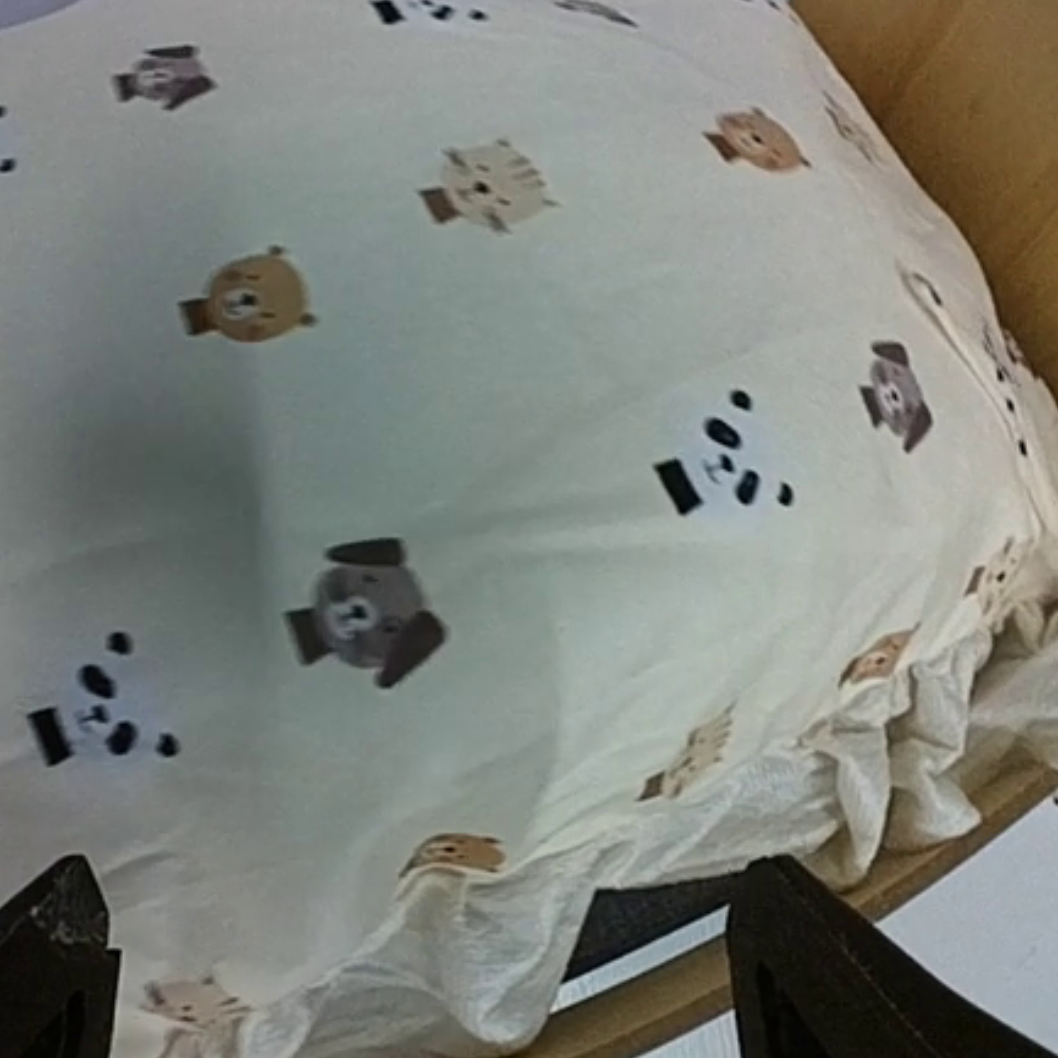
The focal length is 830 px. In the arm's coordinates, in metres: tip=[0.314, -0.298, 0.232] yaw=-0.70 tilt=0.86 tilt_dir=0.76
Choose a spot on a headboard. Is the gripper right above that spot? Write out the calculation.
Headboard: at (1056, 98)
Spot straight below the gripper: (387, 880)
Error right in the image ≈ 0.247 m
Error up in the image ≈ 0.246 m
Image right, in the arm's axes = (cos(yaw), sin(yaw)) = (cos(-0.70), sin(-0.70)) = (0.765, -0.644)
Image up, in the arm's axes = (-sin(yaw), cos(yaw)) = (0.644, 0.765)
Move = error right · image right + error up · image up = 0.247 · (0.765, -0.644) + 0.246 · (0.644, 0.765) = (0.347, 0.029) m
Goal = tip + move = (0.314, -0.298) + (0.347, 0.029) = (0.661, -0.269) m
Length of the move = √(0.347² + 0.029²) = 0.348 m
Lined up (within 0.02 m)? 0.348 ≥ 0.02, so no
